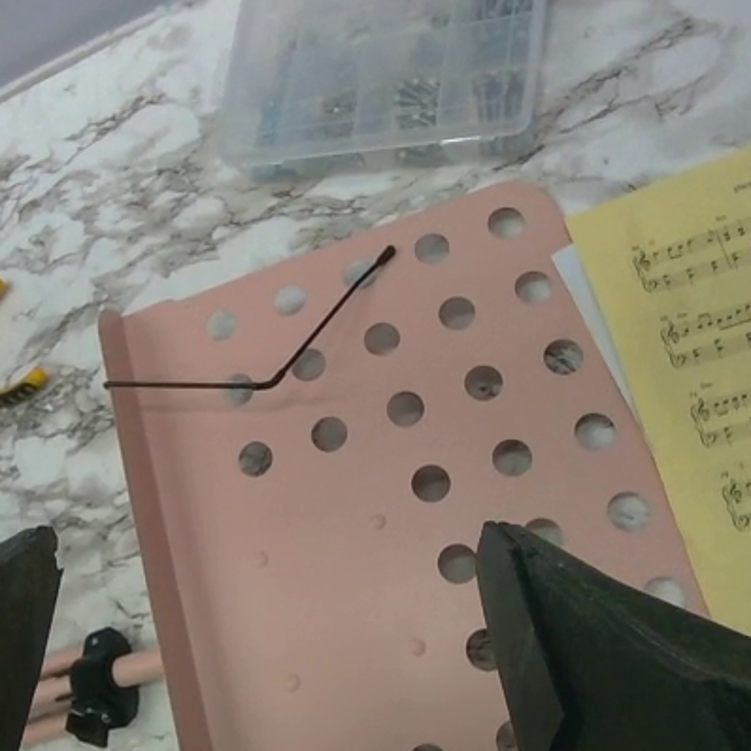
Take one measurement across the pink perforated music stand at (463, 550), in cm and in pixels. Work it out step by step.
True span ≈ 26.1 cm
Endpoints: (155, 612), (668, 509)
Apparent span = √((668 − 155)² + (612 − 509)²) = 523 px
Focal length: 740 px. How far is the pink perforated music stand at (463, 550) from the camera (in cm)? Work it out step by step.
Distance = focal length × true span ÷ apparent span = 740 × 26.1 ÷ 523 = 36.9 cm
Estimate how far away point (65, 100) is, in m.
0.628
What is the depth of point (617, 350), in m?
0.381
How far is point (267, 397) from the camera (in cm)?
41.5
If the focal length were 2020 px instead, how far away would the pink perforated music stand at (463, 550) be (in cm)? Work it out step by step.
Distance = focal length × true span ÷ apparent span = 2020 × 26.1 ÷ 523 = 100.8 cm
